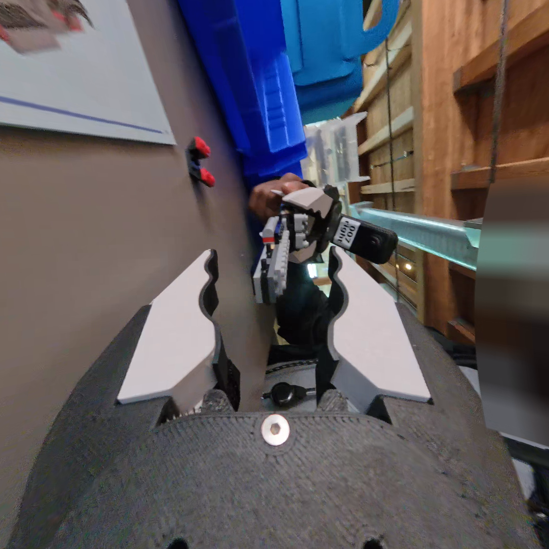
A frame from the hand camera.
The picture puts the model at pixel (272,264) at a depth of 14 centimetres.
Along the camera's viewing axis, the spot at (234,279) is 24 centimetres out.
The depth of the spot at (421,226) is 310 centimetres.
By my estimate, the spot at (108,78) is 10 centimetres from the camera.
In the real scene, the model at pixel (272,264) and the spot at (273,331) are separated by 31 centimetres, point to point.
